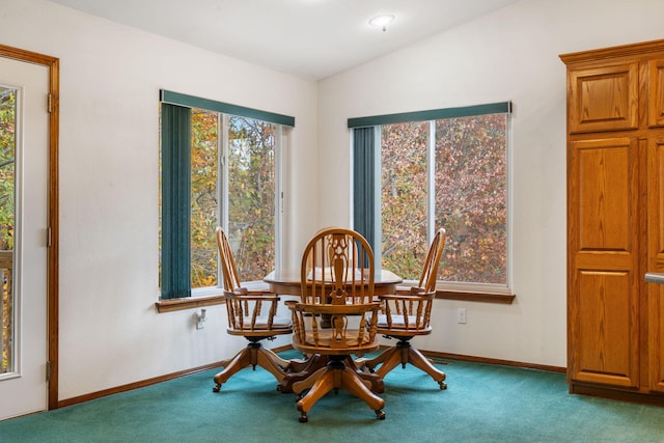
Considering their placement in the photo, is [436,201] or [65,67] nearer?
[65,67]

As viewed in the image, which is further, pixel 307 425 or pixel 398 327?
pixel 398 327

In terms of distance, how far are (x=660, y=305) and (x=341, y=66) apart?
10.0 feet

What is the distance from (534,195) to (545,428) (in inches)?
72.3

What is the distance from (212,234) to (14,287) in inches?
60.0

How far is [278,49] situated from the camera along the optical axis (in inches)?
180

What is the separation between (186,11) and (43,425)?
2519 millimetres

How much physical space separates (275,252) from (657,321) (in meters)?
2.89

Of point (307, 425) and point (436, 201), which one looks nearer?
point (307, 425)

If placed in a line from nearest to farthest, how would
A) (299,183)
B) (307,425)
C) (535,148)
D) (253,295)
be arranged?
(307,425)
(253,295)
(535,148)
(299,183)

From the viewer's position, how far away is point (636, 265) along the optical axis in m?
3.47

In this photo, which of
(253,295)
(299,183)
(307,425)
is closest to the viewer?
(307,425)

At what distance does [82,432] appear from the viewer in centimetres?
301

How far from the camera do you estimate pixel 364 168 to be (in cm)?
512

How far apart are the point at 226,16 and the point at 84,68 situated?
958 millimetres

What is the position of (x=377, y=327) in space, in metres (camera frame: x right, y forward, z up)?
(0.26, 3.45, -0.60)

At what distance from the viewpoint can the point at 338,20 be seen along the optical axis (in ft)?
13.9

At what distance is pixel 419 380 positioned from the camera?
397cm

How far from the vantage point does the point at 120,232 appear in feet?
12.4

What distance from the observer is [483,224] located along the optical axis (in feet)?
15.1

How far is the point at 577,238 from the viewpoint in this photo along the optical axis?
3.62 meters

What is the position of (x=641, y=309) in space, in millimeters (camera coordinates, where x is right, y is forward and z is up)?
(1773, 3461, -505)

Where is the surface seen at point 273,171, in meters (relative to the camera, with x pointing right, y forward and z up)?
(-0.50, 5.12, 0.42)
